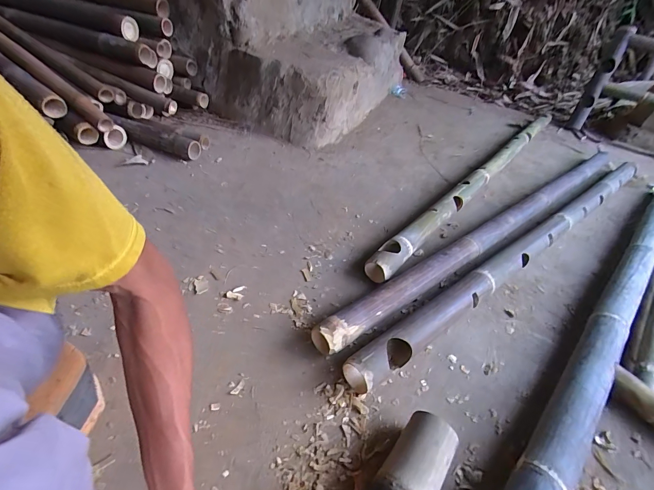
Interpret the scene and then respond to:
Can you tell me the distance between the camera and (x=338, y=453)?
0.48 m

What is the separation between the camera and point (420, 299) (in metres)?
0.69

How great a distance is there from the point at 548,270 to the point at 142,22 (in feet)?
4.82

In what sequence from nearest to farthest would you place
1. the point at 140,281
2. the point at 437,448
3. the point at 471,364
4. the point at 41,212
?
the point at 41,212, the point at 140,281, the point at 437,448, the point at 471,364

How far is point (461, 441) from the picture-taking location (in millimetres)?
506

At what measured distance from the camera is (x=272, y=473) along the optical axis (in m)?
0.46

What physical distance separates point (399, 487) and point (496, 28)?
1.74 meters

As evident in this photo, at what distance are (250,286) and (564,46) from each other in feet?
5.89

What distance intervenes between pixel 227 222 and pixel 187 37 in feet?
2.71

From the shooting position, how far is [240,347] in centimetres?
58.5

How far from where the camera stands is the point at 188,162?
986 mm

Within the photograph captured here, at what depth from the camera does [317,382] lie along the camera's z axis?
554mm

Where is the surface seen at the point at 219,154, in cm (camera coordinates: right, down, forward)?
(-34.8, -29.5, 107.4)

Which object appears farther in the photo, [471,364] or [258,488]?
[471,364]

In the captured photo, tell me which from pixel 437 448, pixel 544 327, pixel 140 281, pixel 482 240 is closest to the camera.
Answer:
pixel 140 281

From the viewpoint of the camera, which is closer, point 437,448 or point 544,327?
point 437,448

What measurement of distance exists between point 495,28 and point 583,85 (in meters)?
0.52

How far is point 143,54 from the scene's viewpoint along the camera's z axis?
103.9 cm

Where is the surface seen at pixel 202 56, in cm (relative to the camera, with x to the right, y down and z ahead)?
(-47.0, -70.9, 124.7)

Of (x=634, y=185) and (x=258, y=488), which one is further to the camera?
(x=634, y=185)

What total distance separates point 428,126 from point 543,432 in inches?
45.86

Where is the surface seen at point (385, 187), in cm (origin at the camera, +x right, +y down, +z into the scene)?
(18.5, -18.0, 103.7)

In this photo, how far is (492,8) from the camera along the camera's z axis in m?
1.37
